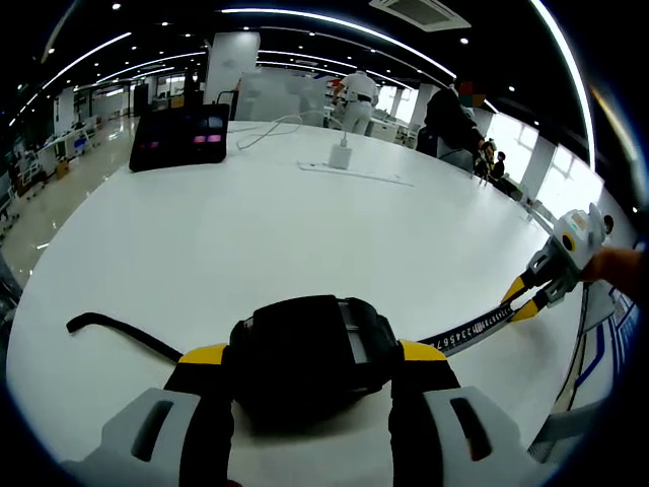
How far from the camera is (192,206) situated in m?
0.27

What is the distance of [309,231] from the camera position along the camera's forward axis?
27.0cm

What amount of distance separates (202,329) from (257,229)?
0.458ft

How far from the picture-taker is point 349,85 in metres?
2.06

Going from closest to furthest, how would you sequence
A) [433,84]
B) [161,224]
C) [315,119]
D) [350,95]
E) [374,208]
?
[161,224], [374,208], [315,119], [350,95], [433,84]

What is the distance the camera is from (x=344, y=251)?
255mm

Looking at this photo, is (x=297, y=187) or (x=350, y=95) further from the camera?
(x=350, y=95)

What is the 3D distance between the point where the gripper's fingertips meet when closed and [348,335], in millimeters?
46

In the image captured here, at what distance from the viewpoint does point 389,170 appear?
577 millimetres

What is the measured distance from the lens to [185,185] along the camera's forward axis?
309 mm

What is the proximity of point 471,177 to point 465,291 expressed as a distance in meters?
1.27

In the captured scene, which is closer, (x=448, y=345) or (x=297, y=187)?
(x=448, y=345)

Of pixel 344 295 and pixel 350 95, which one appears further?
pixel 350 95

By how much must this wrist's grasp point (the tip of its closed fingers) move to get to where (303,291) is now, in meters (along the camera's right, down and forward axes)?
(-0.018, -0.017, 0.082)

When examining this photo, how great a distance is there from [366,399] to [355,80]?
2860 millimetres

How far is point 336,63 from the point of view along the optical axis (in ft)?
14.30

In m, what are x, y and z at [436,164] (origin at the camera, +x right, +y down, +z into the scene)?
(0.612, -0.431, 0.942)

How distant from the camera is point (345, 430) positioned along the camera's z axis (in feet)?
0.35

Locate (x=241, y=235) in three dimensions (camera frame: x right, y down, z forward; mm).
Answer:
(-91, -13, 239)

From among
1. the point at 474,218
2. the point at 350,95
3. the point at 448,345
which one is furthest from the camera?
the point at 350,95

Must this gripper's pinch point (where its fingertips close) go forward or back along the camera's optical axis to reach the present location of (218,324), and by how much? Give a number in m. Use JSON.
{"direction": "forward", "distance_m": 0.036}

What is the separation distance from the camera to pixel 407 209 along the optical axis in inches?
15.37

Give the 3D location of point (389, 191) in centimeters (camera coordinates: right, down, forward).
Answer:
(15.5, -12.4, 44.4)

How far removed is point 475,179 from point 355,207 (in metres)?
1.29

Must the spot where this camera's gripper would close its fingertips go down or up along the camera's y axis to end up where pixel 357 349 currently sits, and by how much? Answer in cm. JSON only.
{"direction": "up", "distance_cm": 2.0}

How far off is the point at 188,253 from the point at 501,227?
0.79 m

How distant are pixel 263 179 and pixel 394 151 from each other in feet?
2.46
